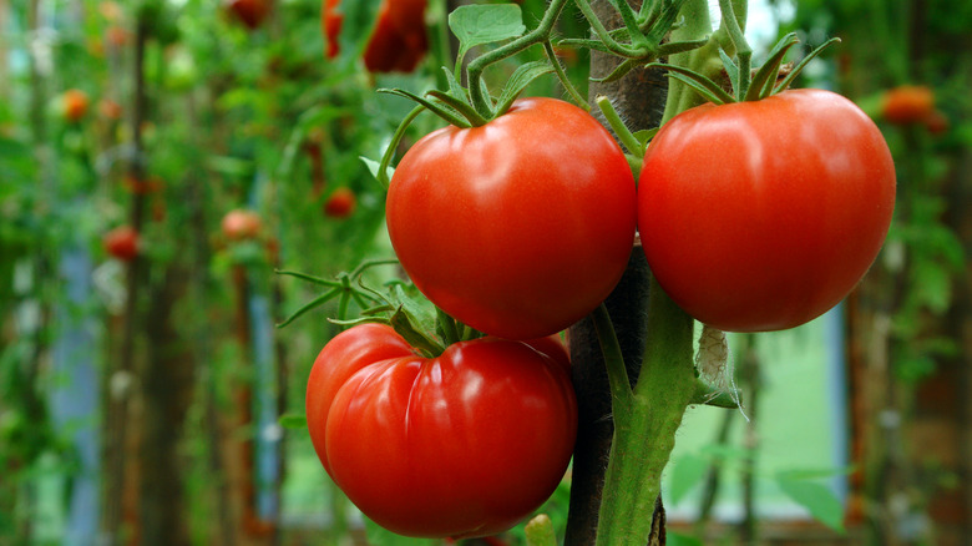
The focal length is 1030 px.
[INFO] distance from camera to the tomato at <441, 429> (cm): 33.3
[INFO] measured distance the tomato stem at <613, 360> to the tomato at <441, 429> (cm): 6.0
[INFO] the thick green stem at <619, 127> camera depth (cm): 32.3
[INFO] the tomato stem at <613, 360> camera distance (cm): 31.8
